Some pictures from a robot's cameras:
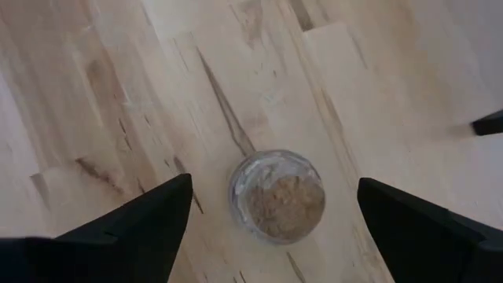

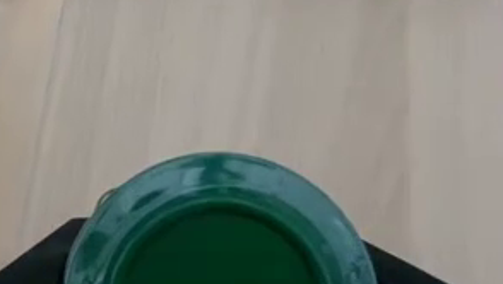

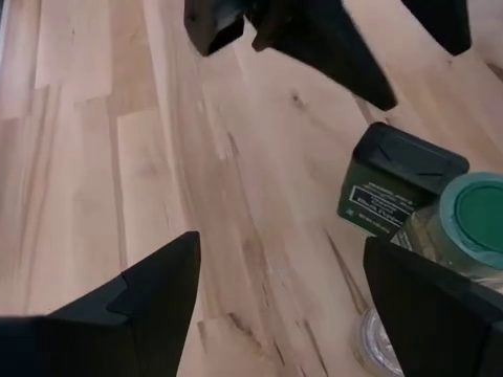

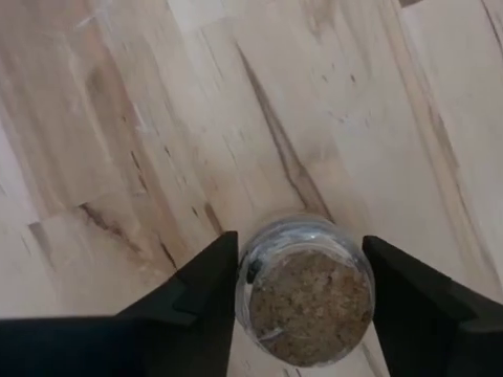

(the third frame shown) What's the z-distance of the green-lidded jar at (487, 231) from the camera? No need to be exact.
0.14m
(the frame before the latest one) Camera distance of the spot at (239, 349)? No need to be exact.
0.22m
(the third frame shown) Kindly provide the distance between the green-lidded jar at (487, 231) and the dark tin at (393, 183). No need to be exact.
0.06m
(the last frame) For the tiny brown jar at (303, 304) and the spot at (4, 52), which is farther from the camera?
the spot at (4, 52)
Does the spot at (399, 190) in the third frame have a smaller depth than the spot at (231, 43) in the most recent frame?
no
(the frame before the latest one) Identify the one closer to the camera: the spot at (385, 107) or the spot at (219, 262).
the spot at (385, 107)
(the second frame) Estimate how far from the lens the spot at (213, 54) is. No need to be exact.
0.23m
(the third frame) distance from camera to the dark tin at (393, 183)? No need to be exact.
0.19m
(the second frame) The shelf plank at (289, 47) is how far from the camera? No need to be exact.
0.24m
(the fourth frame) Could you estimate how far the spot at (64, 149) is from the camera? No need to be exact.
0.14m
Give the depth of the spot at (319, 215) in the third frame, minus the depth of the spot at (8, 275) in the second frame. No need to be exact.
0.19m
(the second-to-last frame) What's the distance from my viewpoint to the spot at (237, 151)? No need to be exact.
0.30m
